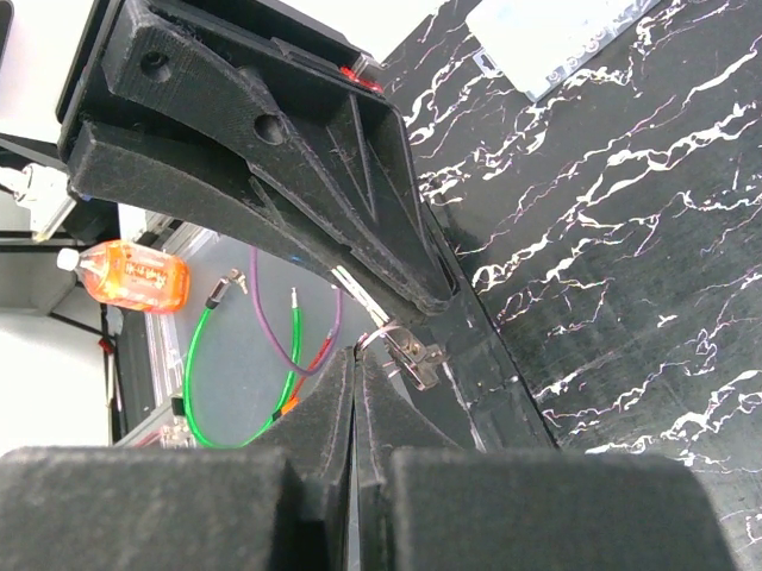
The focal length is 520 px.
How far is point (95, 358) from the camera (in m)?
2.571
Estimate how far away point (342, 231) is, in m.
0.162
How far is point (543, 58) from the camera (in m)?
0.536
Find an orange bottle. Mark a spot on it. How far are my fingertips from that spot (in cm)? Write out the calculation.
Where the fingertips would meet: pixel (355, 357), depth ≈ 14.9 cm
Orange bottle: pixel (135, 276), depth ≈ 82.4 cm
Forward = object depth - fingertip depth = 82.4 - 14.9 = 67.5 cm
Right of the fingertips ≈ -36.1 cm
Down from the fingertips ≈ -4.2 cm
Total distance = √(forward² + right² + down²) = √(67.5² + (-36.1)² + (-4.2)²) = 76.7 cm
